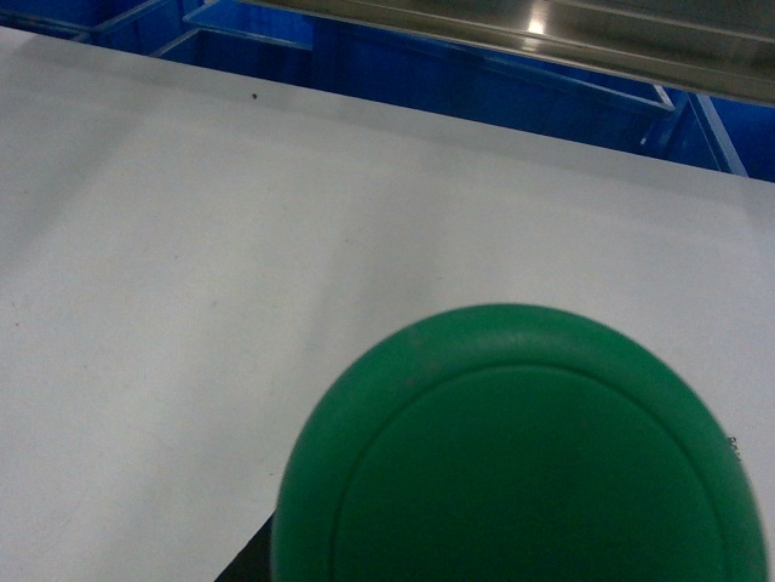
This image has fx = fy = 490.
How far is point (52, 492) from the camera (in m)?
0.21
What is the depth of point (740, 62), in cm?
29.1
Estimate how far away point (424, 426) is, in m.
0.06
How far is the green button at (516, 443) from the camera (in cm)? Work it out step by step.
Real span ≈ 6.0 cm
Edge pixels: (297, 443), (730, 443)
Span in the image = 730 - 297 = 433 px
Distance = focal length * real span / span in the image = 490 * 6.0 / 433 = 6.8 cm
